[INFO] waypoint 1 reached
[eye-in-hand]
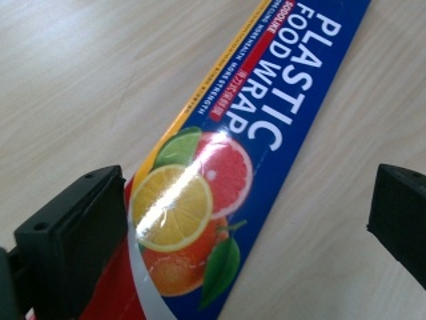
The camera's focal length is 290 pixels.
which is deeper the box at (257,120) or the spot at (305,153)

The spot at (305,153).

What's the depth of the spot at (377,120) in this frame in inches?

7 in.

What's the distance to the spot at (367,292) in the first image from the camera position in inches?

6 in.

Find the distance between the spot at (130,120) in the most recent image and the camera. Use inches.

7 in.

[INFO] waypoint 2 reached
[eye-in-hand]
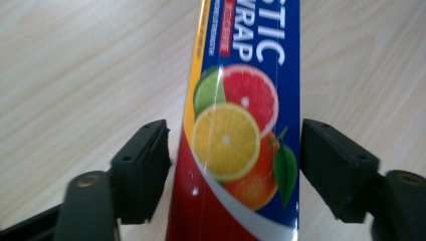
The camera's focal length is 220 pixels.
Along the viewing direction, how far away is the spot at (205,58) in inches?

3 in.

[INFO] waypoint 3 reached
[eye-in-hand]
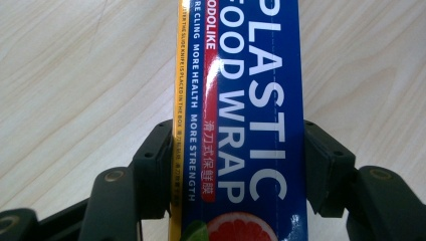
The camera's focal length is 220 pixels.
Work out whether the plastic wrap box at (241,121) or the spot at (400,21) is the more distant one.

The spot at (400,21).

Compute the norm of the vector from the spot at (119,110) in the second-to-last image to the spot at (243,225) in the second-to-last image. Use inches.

4 in.

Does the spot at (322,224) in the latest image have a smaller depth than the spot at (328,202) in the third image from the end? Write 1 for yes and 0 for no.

1

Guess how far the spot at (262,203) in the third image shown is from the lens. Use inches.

3 in.

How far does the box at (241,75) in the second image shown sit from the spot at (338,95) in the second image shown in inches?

4 in.

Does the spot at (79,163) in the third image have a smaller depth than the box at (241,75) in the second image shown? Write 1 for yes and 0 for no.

0

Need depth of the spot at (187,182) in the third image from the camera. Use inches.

3 in.

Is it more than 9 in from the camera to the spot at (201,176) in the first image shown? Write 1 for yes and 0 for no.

0

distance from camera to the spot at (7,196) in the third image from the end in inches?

6 in.

